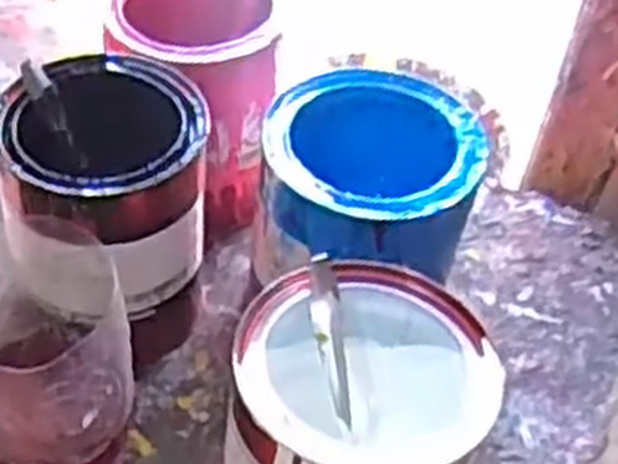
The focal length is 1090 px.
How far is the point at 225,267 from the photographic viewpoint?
2.196 feet

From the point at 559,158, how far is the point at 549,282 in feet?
0.476

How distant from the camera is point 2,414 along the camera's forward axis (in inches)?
19.34

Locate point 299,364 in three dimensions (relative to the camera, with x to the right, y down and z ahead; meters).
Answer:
(-0.004, 0.060, 0.491)

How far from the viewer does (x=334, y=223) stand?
1.752 ft

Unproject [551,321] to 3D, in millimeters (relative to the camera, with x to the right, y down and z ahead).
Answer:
(143, 54, 670)

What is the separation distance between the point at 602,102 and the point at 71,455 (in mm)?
447

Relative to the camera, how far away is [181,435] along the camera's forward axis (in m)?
0.583

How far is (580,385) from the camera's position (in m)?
0.638

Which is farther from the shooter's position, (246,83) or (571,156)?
(571,156)

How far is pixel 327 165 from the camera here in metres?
0.580

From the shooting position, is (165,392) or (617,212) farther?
(617,212)

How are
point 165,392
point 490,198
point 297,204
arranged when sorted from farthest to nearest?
point 490,198, point 165,392, point 297,204

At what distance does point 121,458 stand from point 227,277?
0.144 meters

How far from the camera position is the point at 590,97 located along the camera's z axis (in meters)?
0.769

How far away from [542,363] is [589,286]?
7.4 centimetres

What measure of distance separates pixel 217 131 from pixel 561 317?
0.768ft

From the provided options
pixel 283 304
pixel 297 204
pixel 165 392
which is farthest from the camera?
pixel 165 392

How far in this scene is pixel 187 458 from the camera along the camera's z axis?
57.5cm

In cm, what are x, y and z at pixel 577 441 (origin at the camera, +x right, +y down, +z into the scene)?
(14.5, 11.4, 60.8)

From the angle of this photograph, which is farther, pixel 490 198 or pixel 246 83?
pixel 490 198

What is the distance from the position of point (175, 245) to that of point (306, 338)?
114 millimetres

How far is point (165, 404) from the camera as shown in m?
0.596
